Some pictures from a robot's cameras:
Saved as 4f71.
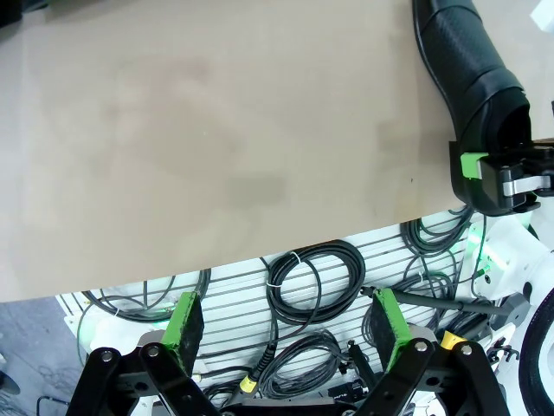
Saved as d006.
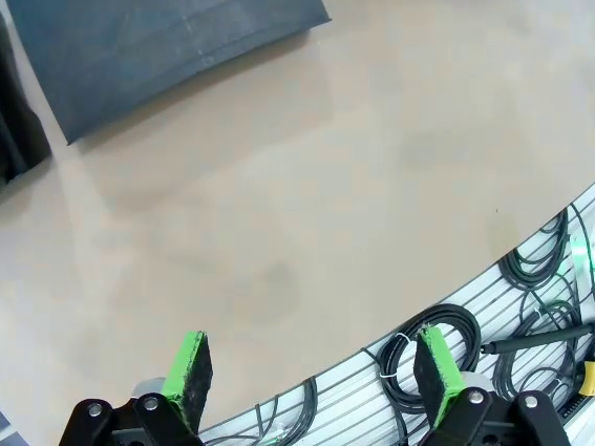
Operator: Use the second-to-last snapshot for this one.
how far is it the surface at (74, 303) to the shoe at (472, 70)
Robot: The straight-line distance between the surface at (74, 303) and the shoe at (472, 70) is 67.7 cm.
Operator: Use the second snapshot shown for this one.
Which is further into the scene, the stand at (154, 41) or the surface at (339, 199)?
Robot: Ranking the stand at (154, 41) and the surface at (339, 199) by depth, the farther comes out as the surface at (339, 199).
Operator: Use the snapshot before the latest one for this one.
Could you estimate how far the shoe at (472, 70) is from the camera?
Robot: The photo places the shoe at (472, 70) at a depth of 22.1 cm.
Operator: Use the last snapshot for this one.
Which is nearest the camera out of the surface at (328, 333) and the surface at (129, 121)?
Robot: Of the surface at (129, 121) and the surface at (328, 333), the one nearer the lens is the surface at (129, 121).
